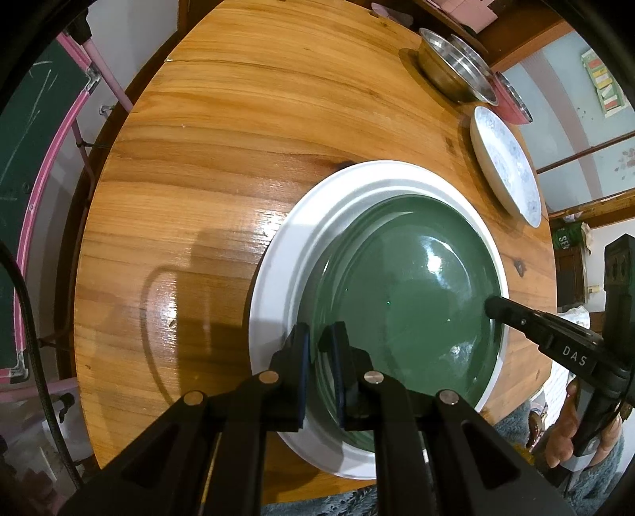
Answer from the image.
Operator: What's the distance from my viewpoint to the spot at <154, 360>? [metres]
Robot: 0.10 m
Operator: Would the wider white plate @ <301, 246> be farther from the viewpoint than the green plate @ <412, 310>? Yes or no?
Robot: no
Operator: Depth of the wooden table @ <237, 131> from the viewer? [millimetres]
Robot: 135 mm
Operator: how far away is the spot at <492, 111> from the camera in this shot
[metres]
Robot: 0.31 m
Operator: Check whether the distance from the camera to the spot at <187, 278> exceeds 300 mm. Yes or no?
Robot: no
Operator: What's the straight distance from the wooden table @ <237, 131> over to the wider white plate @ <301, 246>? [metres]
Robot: 0.09 m
